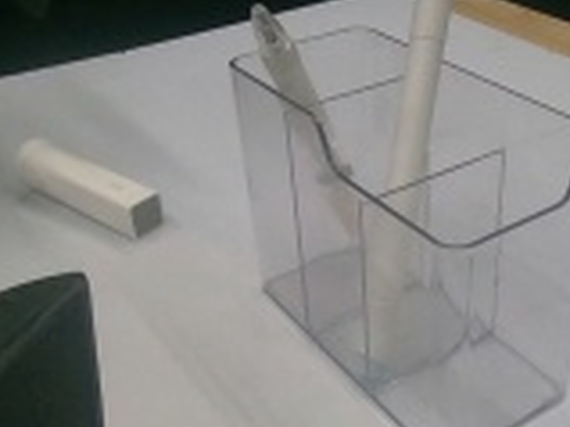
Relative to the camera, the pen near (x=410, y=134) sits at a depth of 0.27 m.
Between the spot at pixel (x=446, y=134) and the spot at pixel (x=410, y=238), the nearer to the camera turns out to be the spot at pixel (x=410, y=238).
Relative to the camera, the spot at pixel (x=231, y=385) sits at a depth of 0.29 m.
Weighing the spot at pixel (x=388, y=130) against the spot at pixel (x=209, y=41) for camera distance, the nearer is the spot at pixel (x=388, y=130).
